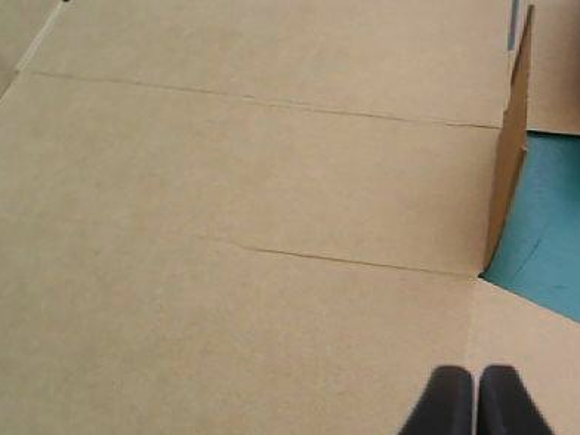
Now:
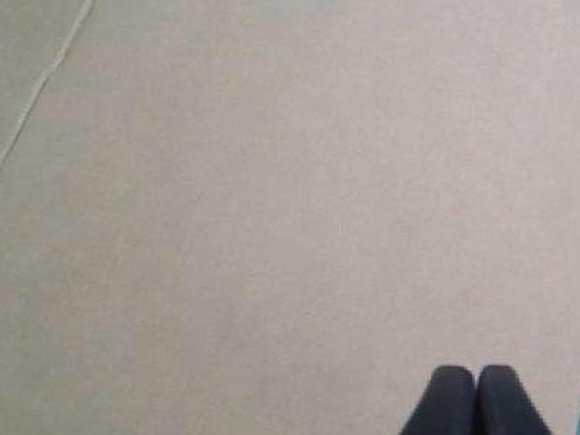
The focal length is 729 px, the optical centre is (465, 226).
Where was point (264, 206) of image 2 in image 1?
hidden
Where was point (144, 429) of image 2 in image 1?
out of view
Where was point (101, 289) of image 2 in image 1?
out of view
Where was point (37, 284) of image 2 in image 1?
out of view
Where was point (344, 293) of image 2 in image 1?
out of view
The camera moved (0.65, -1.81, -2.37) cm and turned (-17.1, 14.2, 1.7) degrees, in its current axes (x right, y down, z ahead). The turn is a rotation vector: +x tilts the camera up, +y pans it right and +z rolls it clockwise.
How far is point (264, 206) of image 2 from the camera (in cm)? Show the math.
Match in image 1: hidden, so can't triangulate
Depth ≈ 34.2 cm
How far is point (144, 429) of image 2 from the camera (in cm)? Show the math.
Match in image 1: out of view, so can't triangulate
Depth ≈ 30.4 cm
